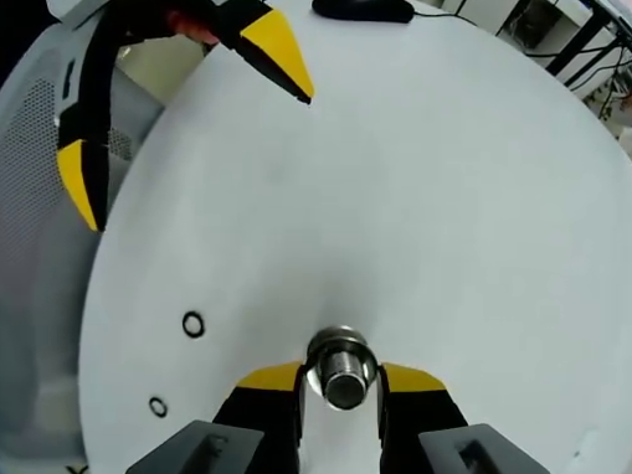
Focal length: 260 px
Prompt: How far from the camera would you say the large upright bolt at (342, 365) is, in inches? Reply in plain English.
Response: The distance from the camera to the large upright bolt at (342, 365) is 4.0 in.

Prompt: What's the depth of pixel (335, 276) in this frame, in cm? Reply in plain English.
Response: From the viewpoint of this photo, pixel (335, 276) is 16.2 cm away.

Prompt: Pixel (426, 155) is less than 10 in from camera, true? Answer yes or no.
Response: yes

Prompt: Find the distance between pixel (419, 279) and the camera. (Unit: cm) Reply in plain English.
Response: The range from the camera to pixel (419, 279) is 16.0 cm.

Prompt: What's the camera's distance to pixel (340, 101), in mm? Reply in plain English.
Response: The distance from the camera to pixel (340, 101) is 186 mm.

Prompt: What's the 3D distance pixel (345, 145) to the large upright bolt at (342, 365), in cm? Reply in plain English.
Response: The large upright bolt at (342, 365) lies at a distance from pixel (345, 145) of about 14.1 cm.

